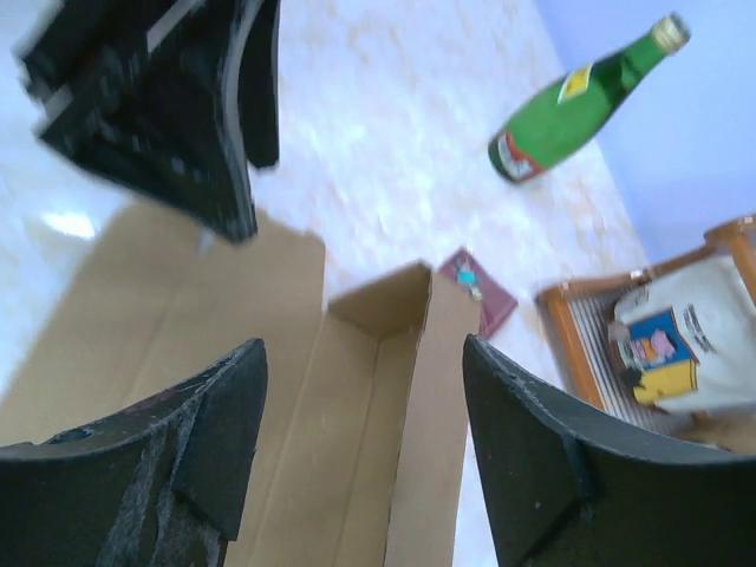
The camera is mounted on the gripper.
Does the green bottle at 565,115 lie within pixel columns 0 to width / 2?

No.

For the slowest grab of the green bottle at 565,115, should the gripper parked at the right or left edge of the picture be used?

Left.

